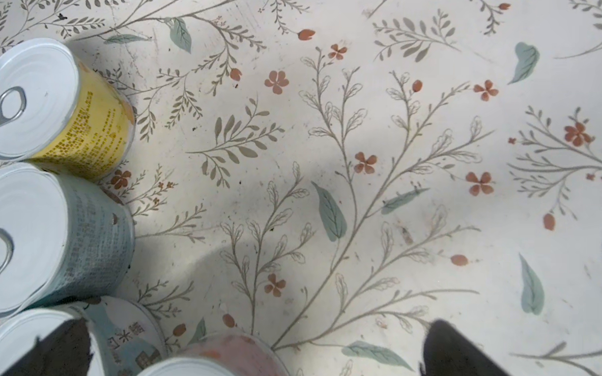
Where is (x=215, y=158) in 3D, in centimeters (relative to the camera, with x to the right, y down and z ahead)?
(-6.0, -1.9, 22.7)

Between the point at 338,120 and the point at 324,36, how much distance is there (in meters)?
0.06

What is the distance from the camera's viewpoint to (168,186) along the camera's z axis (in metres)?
0.23

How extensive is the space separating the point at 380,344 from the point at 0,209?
0.706 feet

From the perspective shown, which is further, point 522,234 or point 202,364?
point 522,234

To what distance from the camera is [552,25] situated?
224 mm

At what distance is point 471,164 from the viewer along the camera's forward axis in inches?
8.37

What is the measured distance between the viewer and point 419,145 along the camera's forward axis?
0.22 meters

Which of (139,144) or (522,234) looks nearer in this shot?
(522,234)

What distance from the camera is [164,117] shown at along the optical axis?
0.777ft

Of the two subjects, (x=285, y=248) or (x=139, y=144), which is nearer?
(x=285, y=248)

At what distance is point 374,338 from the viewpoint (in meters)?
0.20

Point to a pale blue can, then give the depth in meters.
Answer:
(123, 339), 0.180 meters

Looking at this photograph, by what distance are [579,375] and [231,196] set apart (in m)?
0.19

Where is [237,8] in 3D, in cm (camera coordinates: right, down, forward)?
(-5.0, -13.0, 24.8)

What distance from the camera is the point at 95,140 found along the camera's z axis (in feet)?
0.66

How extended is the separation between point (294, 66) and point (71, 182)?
15.7 cm

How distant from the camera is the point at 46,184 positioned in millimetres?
168
